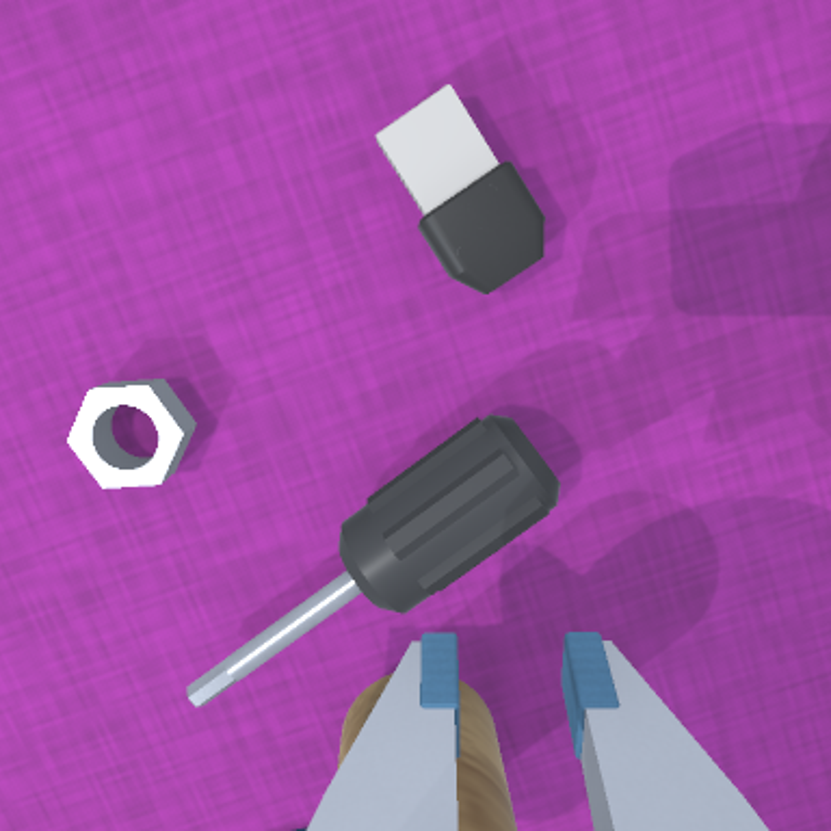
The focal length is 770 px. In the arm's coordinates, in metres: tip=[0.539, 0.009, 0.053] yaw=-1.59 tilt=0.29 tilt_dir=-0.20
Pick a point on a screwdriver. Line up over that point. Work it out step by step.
Screwdriver: pixel (416, 535)
Going straight down, the gripper lands at: (482, 565)
Error right in the picture ~ -0.013 m
Error up in the picture ~ 0.015 m
Picture right, in the arm's axes = (cos(yaw), sin(yaw)) = (cos(-1.59), sin(-1.59)) = (-0.019, -1.000)
Picture up, in the arm's axes = (-sin(yaw), cos(yaw)) = (1.000, -0.019)
Move = error right * picture right + error up * picture up = -0.013 * (-0.019, -1.000) + 0.015 * (1.000, -0.019) = (0.015, 0.013) m
Goal = tip + move = (0.539, 0.009) + (0.015, 0.013) = (0.554, 0.022) m
Length of the move = sqrt(0.015**2 + 0.013**2) = 0.01985 m
Lined up already (within 0.02 m)? 0.01985 < 0.02, so yes
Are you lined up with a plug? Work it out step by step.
Plug: pixel (464, 193)
Going straight down, the gripper lands at: (482, 565)
Error right in the picture ~ -0.004 m
Error up in the picture ~ 0.074 m
Picture right, in the arm's axes = (cos(yaw), sin(yaw)) = (cos(-1.59), sin(-1.59)) = (-0.019, -1.000)
Picture up, in the arm's axes = (-sin(yaw), cos(yaw)) = (1.000, -0.019)
Move = error right * picture right + error up * picture up = -0.004 * (-0.019, -1.000) + 0.074 * (1.000, -0.019) = (0.074, 0.003) m
Goal = tip + move = (0.539, 0.009) + (0.074, 0.003) = (0.613, 0.012) m
Length of the move = sqrt(0.074**2 + 0.003**2) = 0.074 m
Lined up (within 0.02 m)? 0.074 >= 0.02, so no
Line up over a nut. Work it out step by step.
Nut: pixel (102, 440)
Going straight down, the gripper lands at: (482, 565)
Error right in the picture ~ -0.075 m
Error up in the picture ~ 0.030 m
Picture right, in the arm's axes = (cos(yaw), sin(yaw)) = (cos(-1.59), sin(-1.59)) = (-0.019, -1.000)
Picture up, in the arm's axes = (-sin(yaw), cos(yaw)) = (1.000, -0.019)
Move = error right * picture right + error up * picture up = -0.075 * (-0.019, -1.000) + 0.030 * (1.000, -0.019) = (0.031, 0.074) m
Goal = tip + move = (0.539, 0.009) + (0.031, 0.074) = (0.570, 0.083) m
Length of the move = sqrt(0.031**2 + 0.074**2) = 0.080 m
Lined up already (within 0.02 m)? 0.080 >= 0.02, so no
